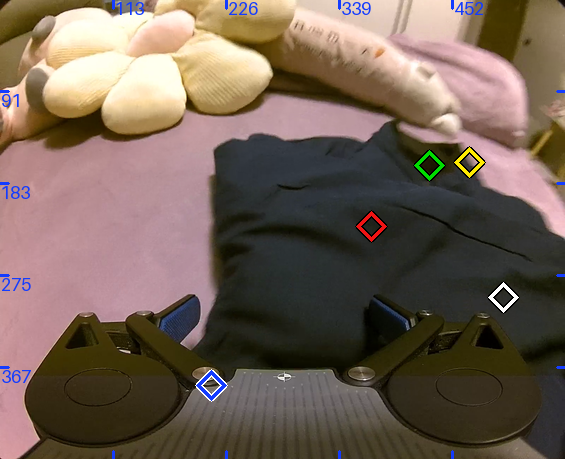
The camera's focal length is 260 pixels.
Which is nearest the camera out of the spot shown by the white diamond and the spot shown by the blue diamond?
the spot shown by the blue diamond
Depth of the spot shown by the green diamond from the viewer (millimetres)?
about 335 mm
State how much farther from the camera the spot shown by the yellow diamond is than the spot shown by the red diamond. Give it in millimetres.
about 154 mm
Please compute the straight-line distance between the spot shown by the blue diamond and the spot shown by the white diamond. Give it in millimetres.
about 241 mm
